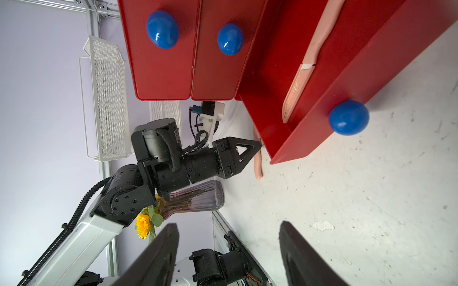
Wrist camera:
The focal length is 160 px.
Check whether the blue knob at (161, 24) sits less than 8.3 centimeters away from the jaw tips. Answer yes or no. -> no
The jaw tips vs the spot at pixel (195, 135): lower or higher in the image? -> lower
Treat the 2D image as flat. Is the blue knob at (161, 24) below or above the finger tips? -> above
